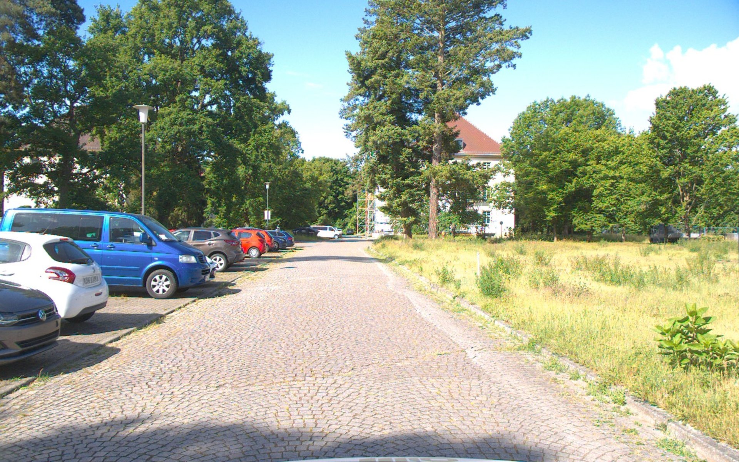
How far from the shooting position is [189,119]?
59170 mm

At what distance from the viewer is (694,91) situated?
4540 centimetres

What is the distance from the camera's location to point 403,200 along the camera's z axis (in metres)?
54.9

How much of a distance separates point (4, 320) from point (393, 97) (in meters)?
50.3

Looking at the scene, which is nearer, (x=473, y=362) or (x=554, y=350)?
(x=473, y=362)

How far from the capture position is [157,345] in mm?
8526

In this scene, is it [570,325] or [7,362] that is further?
[570,325]

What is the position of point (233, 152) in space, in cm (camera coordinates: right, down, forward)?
(-1416, -711, 6192)

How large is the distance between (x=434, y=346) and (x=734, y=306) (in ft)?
21.8

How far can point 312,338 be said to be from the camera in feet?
28.5

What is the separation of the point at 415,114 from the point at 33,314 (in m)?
57.4

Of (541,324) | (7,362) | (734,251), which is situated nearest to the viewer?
(7,362)

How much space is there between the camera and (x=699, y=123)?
145ft

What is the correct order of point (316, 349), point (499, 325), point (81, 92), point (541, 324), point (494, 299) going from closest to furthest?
1. point (316, 349)
2. point (541, 324)
3. point (499, 325)
4. point (494, 299)
5. point (81, 92)

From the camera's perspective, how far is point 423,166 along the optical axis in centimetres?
6195

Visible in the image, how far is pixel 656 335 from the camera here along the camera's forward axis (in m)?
7.19

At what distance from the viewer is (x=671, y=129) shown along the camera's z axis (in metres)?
43.8

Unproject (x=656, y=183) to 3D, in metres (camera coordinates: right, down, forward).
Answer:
(20.98, -3.10, 46.47)

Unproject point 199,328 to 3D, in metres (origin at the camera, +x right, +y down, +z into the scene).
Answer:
(-2.81, 1.53, 9.88)

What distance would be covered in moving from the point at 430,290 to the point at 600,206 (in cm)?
4211

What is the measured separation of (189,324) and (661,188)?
4335 cm

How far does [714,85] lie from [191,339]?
4739cm
